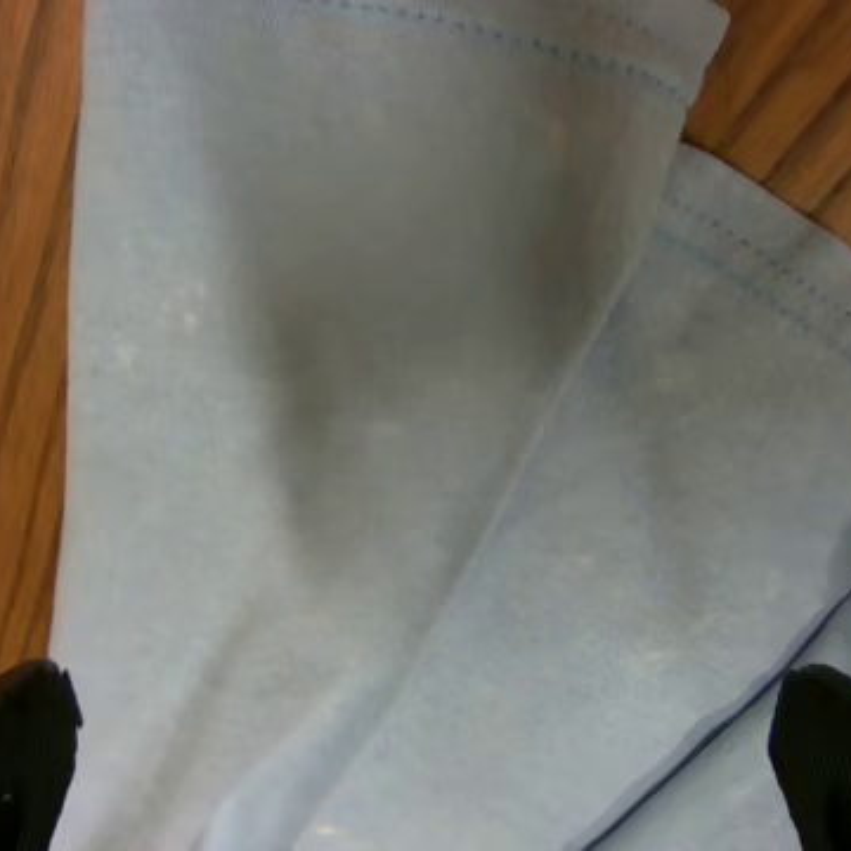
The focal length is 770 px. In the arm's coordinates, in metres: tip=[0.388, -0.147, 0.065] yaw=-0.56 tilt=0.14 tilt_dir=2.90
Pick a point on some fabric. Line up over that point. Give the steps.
Fabric: at (521, 421)
Spot straight below the gripper: (471, 439)
Gap right in the picture ~ 0.010 m
Gap up in the picture ~ 0.005 m
Picture right, in the arm's axes = (cos(yaw), sin(yaw)) = (cos(-0.56), sin(-0.56)) = (0.847, -0.531)
Picture up, in the arm's axes = (-sin(yaw), cos(yaw)) = (0.531, 0.847)
Move = gap right * picture right + gap up * picture up = 0.010 * (0.847, -0.531) + 0.005 * (0.531, 0.847) = (0.011, -0.001) m
Goal = tip + move = (0.388, -0.147) + (0.011, -0.001) = (0.399, -0.148) m
Distance to move = sqrt(0.011**2 + (-0.001)**2) = 0.011 m
Lined up already (within 0.02 m)? 0.011 < 0.02, so yes
